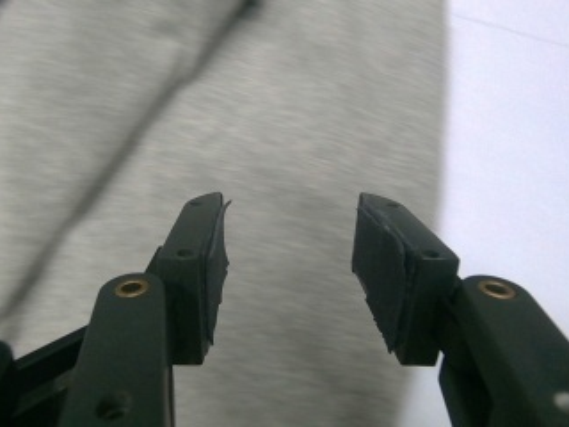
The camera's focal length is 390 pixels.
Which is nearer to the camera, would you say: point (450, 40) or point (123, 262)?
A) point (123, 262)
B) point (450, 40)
A)
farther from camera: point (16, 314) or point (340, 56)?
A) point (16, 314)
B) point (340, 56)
B)
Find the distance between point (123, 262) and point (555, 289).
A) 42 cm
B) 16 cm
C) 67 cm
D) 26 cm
B)
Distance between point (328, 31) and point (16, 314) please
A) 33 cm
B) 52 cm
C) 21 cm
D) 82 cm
C)
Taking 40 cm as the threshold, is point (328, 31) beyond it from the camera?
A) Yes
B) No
B)
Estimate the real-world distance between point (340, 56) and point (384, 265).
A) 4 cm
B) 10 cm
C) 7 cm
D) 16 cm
D)
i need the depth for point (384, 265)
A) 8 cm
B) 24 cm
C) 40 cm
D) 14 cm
A)
